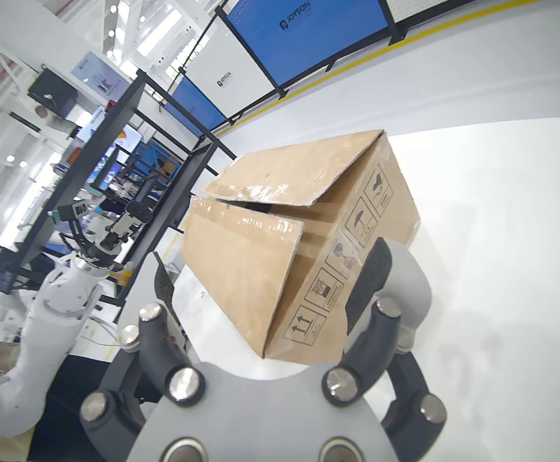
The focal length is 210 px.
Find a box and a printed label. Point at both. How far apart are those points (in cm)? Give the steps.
Box: pixel (282, 271), depth ≈ 18.3 cm
Printed label: pixel (306, 324), depth ≈ 20.2 cm
Gap across the image ≈ 5.9 cm
Depth gap = 20.2 - 18.3 = 1.9 cm
Total distance = √(gap across the image² + depth gap²) = √(5.9² + 1.9²) = 6.2 cm
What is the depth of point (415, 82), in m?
1.339
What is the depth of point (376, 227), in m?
0.233
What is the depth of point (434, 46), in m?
1.375
